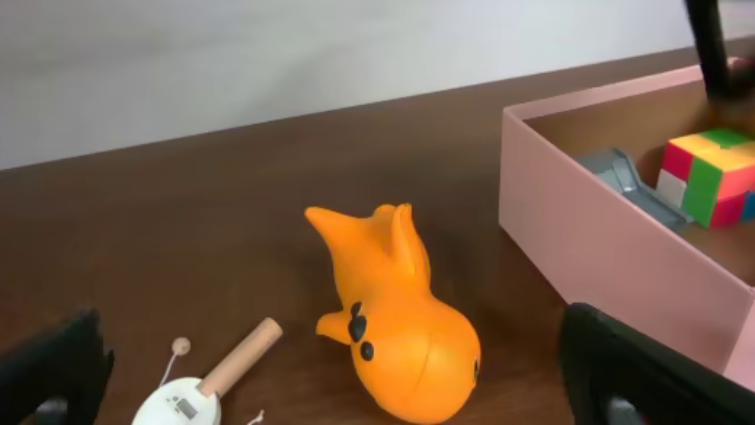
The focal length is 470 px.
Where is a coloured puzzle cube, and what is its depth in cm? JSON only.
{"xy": [722, 171], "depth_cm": 31.8}
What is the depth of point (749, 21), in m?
0.631
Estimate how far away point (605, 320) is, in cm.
8.1
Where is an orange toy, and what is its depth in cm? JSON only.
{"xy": [409, 336], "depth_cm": 22.3}
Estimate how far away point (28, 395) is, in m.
0.071
